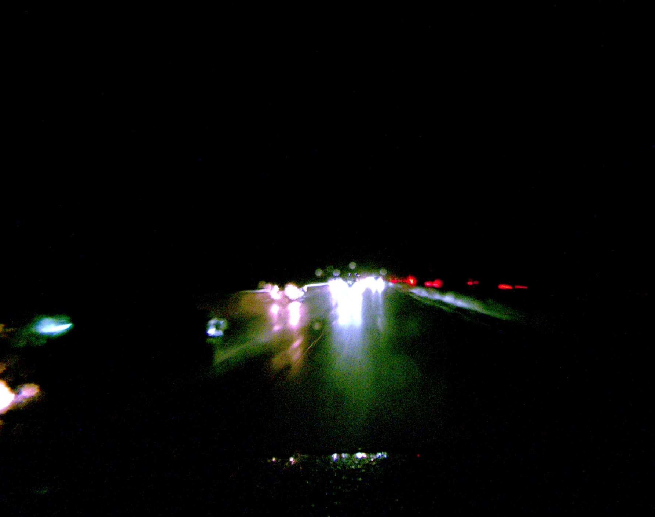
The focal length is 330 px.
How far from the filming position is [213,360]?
20.3 ft

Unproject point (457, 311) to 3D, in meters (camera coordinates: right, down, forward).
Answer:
(5.28, 2.19, 12.98)

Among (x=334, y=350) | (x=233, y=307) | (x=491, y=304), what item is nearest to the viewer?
(x=334, y=350)

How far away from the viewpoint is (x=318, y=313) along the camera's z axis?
54.2 feet

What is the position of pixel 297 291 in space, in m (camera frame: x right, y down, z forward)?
(-2.40, 2.77, 28.43)

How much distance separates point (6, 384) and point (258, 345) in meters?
5.55

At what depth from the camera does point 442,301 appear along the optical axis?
53.9ft

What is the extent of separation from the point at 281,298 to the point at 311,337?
18.6 m

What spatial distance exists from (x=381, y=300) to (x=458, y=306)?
9.58 m

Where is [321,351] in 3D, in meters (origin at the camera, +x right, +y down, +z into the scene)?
(-0.14, 2.18, 7.75)

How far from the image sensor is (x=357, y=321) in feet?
42.6

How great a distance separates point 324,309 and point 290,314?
2.28 meters

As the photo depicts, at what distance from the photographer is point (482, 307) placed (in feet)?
33.6

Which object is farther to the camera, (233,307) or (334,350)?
(233,307)

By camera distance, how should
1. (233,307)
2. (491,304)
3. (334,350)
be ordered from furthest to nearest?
1. (233,307)
2. (491,304)
3. (334,350)

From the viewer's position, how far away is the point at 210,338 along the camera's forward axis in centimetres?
621

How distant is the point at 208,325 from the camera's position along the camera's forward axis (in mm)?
6301

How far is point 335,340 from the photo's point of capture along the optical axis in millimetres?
8977

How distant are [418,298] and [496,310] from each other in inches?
611

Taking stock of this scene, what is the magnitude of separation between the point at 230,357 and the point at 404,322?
6.14 meters

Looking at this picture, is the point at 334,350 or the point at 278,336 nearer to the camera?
the point at 334,350

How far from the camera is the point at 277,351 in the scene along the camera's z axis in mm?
8074
